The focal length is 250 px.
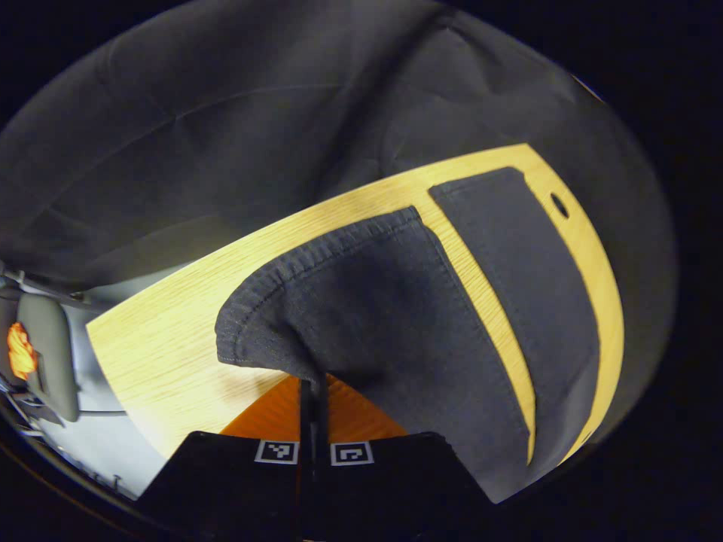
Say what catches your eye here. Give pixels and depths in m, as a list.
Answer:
- cuff [284, 301]: 0.144 m

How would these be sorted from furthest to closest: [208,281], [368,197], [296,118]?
[296,118] > [368,197] > [208,281]

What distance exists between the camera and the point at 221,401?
120 mm

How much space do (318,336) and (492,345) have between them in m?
0.15

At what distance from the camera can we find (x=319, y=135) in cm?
51.8

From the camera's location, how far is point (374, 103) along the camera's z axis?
1.583ft

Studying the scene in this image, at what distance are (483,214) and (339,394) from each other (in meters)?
0.21

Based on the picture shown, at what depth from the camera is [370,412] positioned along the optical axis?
0.09 m

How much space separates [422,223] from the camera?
7.41 inches

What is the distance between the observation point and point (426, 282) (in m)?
0.17

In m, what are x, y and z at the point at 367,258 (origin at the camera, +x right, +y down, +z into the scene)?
(0.005, -0.010, 0.168)

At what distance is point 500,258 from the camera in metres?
0.20

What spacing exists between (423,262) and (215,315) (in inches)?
6.10

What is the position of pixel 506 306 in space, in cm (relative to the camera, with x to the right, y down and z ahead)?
(13.5, 3.5, 19.1)

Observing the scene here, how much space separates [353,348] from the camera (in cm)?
14.9

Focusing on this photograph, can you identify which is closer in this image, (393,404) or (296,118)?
(393,404)

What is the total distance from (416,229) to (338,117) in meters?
0.50

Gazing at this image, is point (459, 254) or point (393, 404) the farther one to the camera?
point (459, 254)
